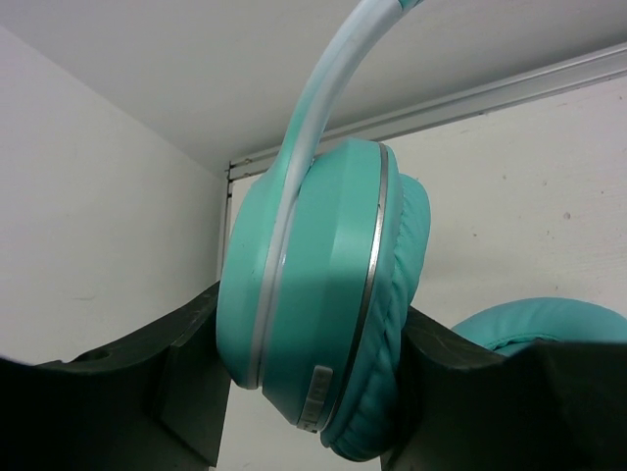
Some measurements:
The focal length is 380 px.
In the depth comparison of the spot at pixel (491,85) and the spot at pixel (383,26), the closer one is the spot at pixel (383,26).
The 3D distance between the spot at pixel (578,314) and the spot at pixel (89,180) comes to 590 mm.
Between the spot at pixel (444,163) and the spot at pixel (578,314), the one closer to the camera is the spot at pixel (578,314).
distance from the spot at pixel (346,41) to the spot at pixel (223,31) is roughly 465 mm
Relative to the camera, the spot at pixel (223,31) sits at a depth of 486 mm.
Measured in 3D, the distance from the spot at pixel (491,85) to the spot at pixel (383,26) is 518 mm.
The depth of the spot at pixel (346,41) is 95 mm.
